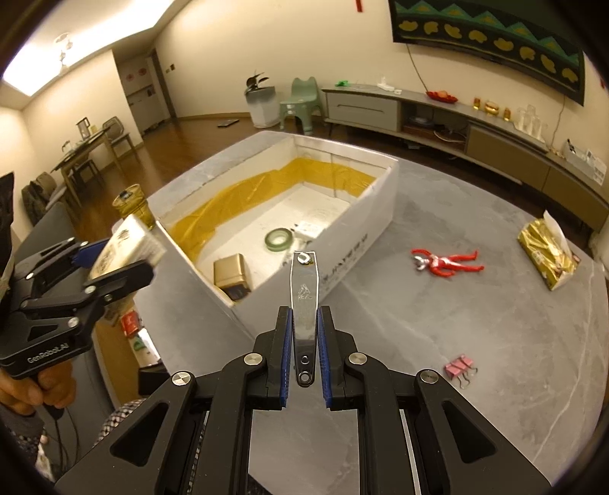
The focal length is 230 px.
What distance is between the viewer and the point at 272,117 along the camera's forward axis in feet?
7.31

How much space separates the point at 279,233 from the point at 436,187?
0.36 m

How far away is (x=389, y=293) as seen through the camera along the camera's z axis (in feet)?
1.00

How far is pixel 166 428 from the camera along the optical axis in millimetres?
42

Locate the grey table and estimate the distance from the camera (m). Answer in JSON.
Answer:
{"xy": [438, 324], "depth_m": 0.259}

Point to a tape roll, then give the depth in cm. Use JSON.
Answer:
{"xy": [279, 239], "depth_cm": 40.4}

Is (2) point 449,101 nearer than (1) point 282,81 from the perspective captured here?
Yes

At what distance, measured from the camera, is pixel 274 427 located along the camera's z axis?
8.20 inches

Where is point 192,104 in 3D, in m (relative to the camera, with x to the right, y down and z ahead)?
(-2.059, -2.799, 3.457)

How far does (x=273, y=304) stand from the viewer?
0.22m

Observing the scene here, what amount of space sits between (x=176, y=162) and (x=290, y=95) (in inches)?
55.73

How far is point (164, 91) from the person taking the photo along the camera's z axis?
371.4 cm

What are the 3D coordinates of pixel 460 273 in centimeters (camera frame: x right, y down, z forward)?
(24.6, 3.2, 30.2)

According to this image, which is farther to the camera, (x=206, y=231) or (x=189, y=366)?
(x=206, y=231)

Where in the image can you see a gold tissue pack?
[546, 255]

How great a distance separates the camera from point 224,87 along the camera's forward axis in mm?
2646

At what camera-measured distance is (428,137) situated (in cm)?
126.4

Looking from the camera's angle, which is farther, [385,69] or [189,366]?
[385,69]

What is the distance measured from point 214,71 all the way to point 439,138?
3159 millimetres

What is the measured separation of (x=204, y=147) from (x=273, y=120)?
810 mm
